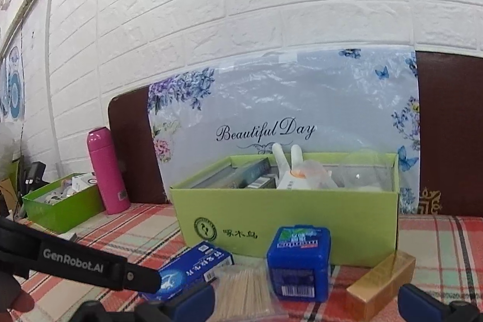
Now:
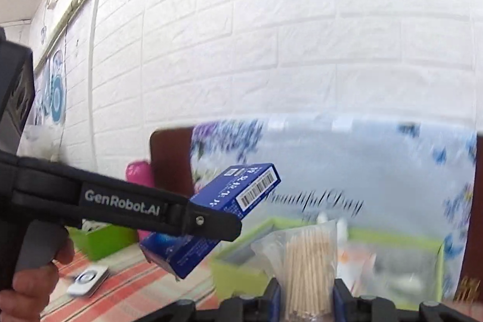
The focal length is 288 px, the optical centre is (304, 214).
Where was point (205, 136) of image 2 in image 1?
[161, 90]
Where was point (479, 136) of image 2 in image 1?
[418, 52]
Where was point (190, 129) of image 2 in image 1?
[146, 88]
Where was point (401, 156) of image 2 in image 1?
[346, 77]
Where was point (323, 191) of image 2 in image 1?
[275, 122]
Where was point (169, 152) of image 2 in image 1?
[127, 116]
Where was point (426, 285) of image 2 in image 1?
[386, 191]
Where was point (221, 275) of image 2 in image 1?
[183, 202]
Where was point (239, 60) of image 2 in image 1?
[189, 17]
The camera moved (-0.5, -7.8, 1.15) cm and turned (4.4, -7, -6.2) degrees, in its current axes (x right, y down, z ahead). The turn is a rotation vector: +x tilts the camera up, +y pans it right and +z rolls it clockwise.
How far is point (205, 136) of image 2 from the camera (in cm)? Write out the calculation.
In image 1: (161, 90)
Lens distortion: too large to triangulate
Estimated depth ≈ 49.4 cm
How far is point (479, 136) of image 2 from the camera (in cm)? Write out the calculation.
In image 1: (418, 52)
Lens distortion: too large to triangulate
Estimated depth ≈ 31.1 cm
